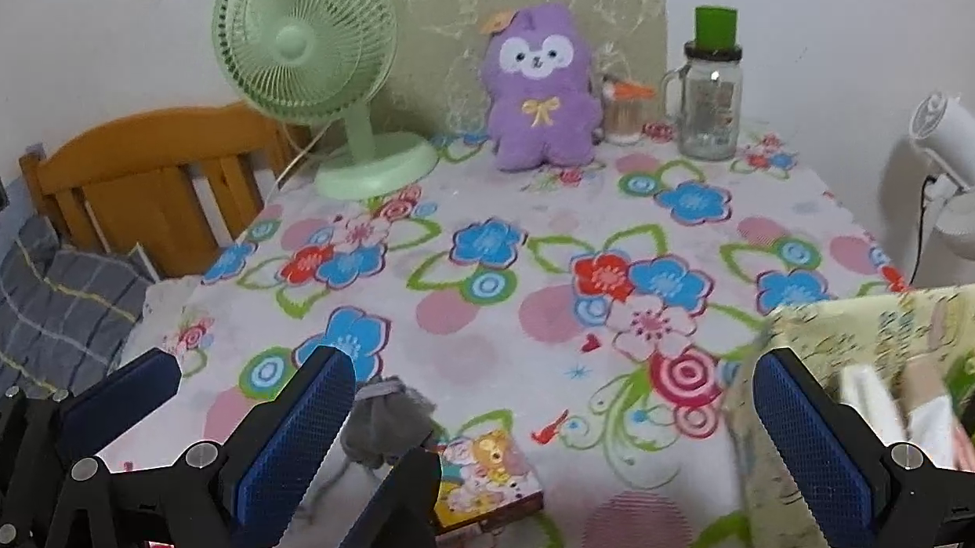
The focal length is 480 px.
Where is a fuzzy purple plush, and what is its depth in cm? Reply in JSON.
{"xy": [537, 64], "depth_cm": 57.2}
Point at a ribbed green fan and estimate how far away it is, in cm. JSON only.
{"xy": [302, 15], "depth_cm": 40.5}
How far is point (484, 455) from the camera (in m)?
0.241
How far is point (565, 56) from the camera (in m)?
0.579
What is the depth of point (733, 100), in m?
0.540
